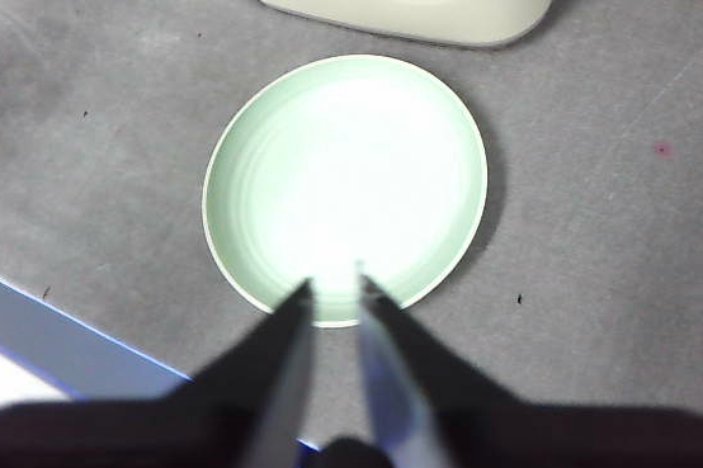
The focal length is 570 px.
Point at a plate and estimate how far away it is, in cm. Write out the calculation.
Pixel: (347, 173)
Edge pixels: (205, 235), (482, 143)
Size in the image = √((482 - 205)² + (235 - 143)²) = 292 px
Real size ≈ 19.8 cm
Depth = focal length × real size / size in the image = 570 × 19.8 / 292 = 38.7 cm
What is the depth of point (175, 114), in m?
0.476
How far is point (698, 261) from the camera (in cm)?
33.5
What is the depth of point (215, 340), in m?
0.393
